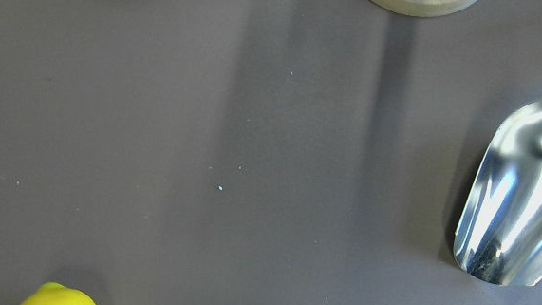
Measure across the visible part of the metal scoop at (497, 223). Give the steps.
Actual size ≈ 11.8 cm
Edge pixels: (497, 130), (497, 284)
Apparent size = 284 − 130 = 154 px
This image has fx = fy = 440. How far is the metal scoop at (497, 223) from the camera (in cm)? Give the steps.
Depth = focal length × actual size ÷ apparent size = 440 × 11.8 ÷ 154 = 33.7 cm
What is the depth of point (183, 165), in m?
0.364
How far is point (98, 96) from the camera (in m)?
0.377
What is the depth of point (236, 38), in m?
0.389
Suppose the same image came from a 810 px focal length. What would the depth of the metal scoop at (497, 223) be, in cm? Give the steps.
Depth = focal length × actual size ÷ apparent size = 810 × 11.8 ÷ 154 = 62.1 cm
